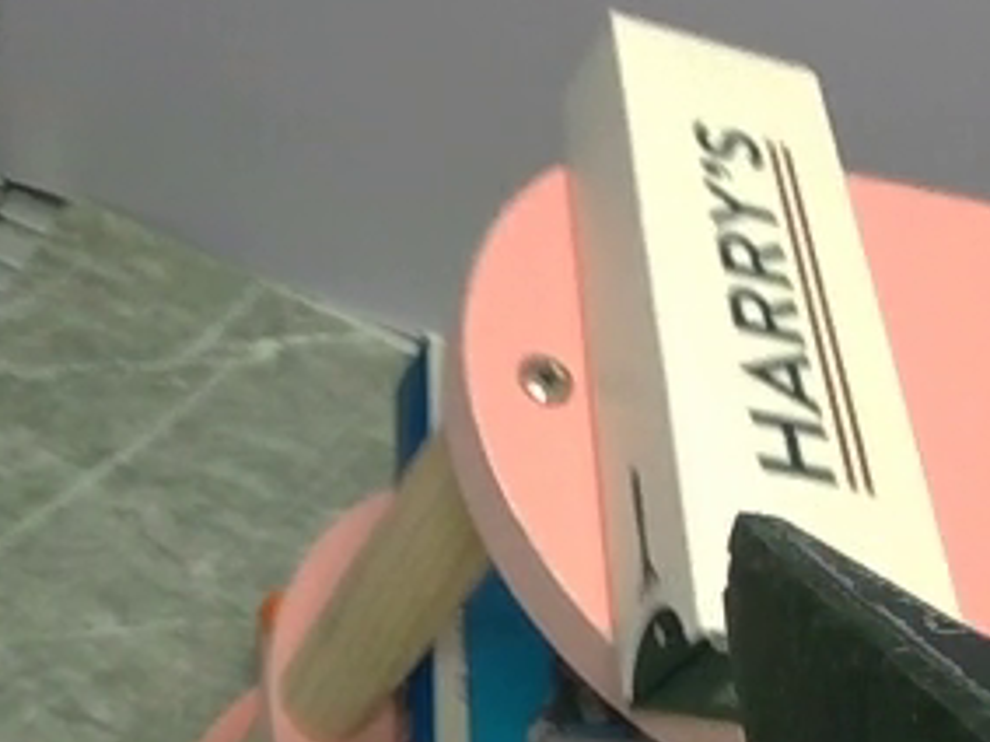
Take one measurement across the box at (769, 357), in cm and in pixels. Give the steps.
Real size ≈ 6.1 cm
Edge pixels: (592, 375), (885, 346)
Apparent size = √((885 − 592)² + (375 − 346)²) = 294 px
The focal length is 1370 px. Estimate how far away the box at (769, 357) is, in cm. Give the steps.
Distance from the camera = focal length × real size / apparent size = 1370 × 6.1 / 294 = 28.4 cm
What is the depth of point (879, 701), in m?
0.103
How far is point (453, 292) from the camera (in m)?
0.751
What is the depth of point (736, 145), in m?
0.311
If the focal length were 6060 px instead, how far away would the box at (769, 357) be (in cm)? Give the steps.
Distance from the camera = focal length × real size / apparent size = 6060 × 6.1 / 294 = 125.7 cm
